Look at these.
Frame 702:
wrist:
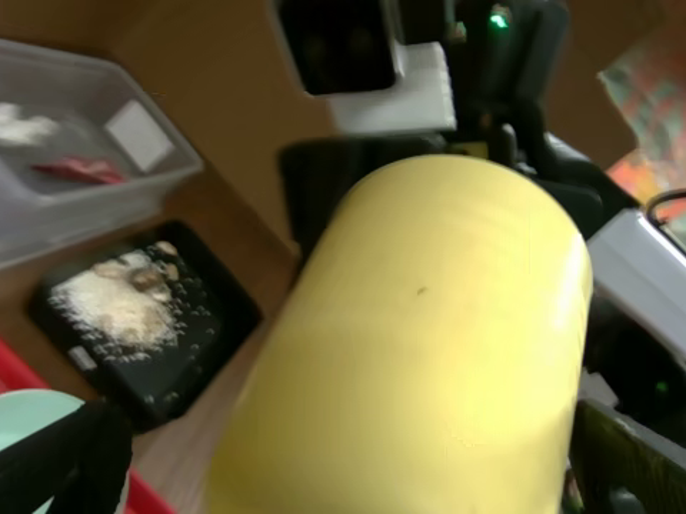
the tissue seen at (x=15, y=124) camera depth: 19.5 in
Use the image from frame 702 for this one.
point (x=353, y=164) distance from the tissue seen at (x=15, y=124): 19.3 in
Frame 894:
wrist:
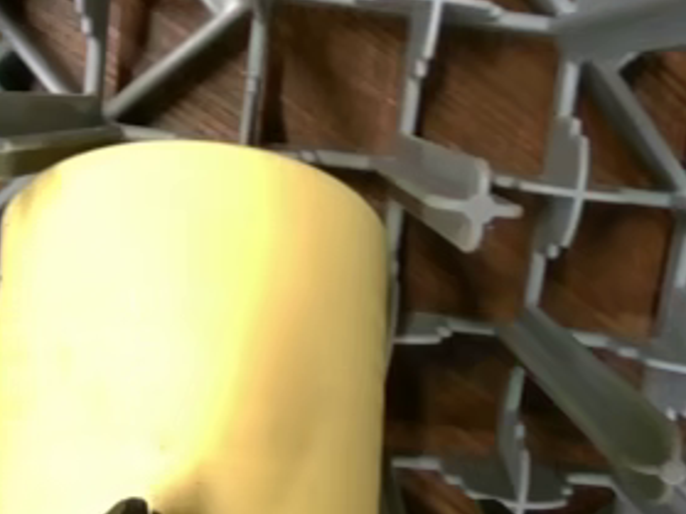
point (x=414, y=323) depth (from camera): 7.7 in
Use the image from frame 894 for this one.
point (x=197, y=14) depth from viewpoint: 7.3 in
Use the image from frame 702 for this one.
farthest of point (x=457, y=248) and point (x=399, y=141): Point (x=399, y=141)
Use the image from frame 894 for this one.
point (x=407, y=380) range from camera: 8.0 in
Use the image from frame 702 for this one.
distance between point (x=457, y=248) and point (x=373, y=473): 1.7 in
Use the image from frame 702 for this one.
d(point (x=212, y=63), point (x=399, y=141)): 31.7 in
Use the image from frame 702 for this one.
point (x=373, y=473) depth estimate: 2.7 in
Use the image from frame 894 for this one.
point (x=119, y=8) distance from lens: 7.3 in
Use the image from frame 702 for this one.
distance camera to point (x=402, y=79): 6.9 in
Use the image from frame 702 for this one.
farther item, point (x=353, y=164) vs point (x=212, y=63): Point (x=212, y=63)
